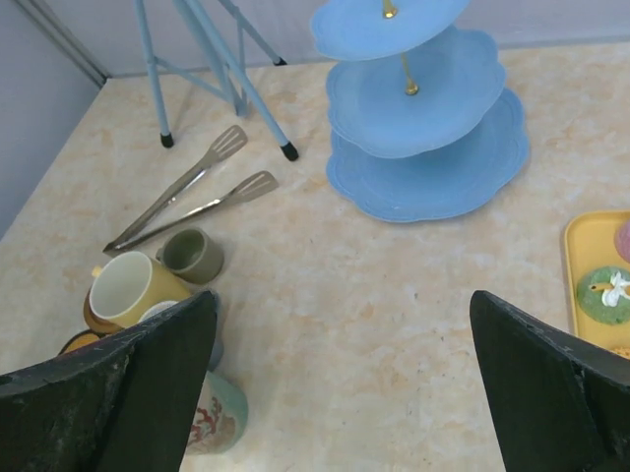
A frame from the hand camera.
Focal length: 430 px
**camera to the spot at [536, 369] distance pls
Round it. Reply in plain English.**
Looks like 4 inches.

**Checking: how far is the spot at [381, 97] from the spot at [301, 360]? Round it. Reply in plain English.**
About 12 inches.

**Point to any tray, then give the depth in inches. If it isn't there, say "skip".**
[581, 246], 17 inches

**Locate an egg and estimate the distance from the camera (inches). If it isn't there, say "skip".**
skip

